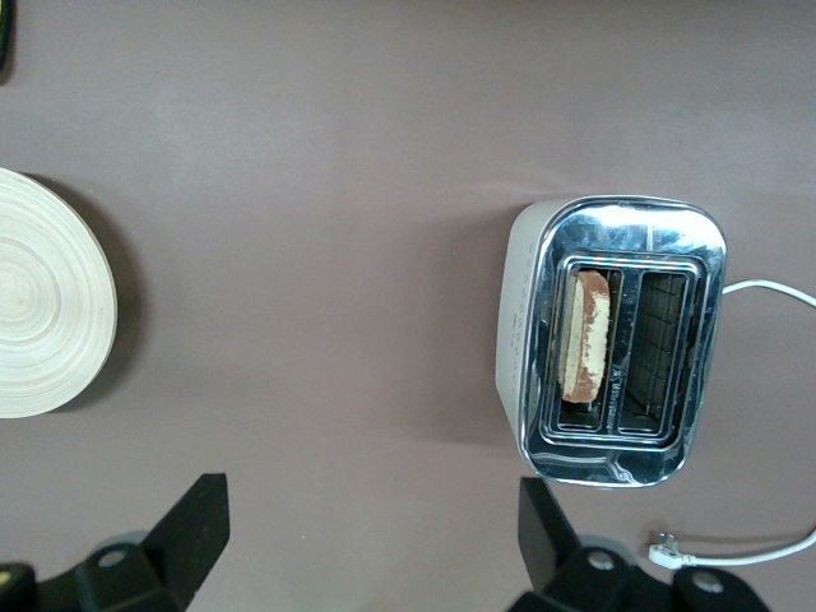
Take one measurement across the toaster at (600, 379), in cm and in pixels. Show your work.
Actual size ≈ 24.5 cm
Endpoints: (588, 484), (623, 197)
Size in pixels = √((623 - 588)² + (484 - 197)²) = 289 px
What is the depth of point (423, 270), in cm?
57.6
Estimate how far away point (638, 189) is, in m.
0.551
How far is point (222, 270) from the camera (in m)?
0.585
